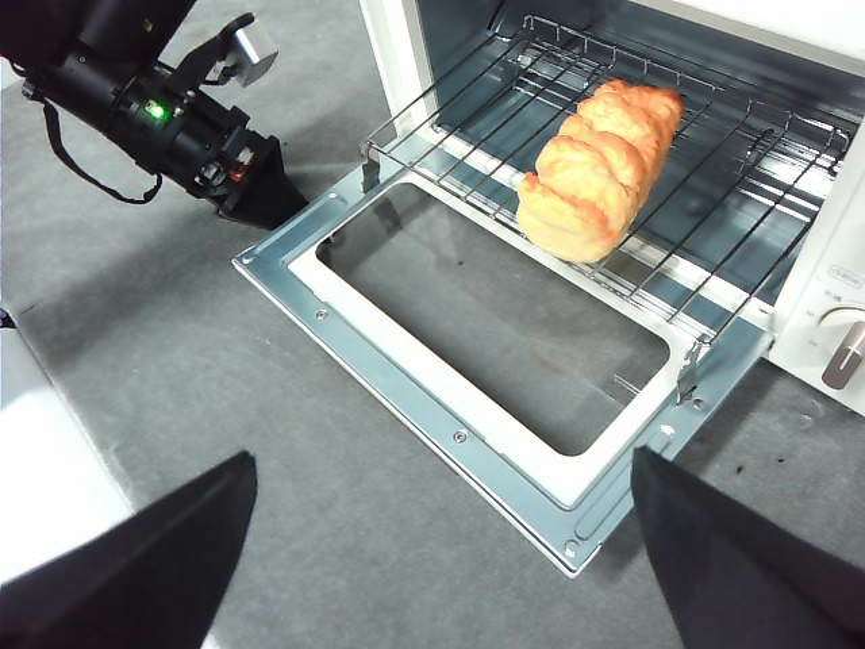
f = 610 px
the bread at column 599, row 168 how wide 5.6 centimetres.
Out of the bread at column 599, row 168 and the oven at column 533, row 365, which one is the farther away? The oven.
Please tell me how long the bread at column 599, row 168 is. 10.2 centimetres.
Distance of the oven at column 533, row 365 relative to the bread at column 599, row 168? 13.6 centimetres.
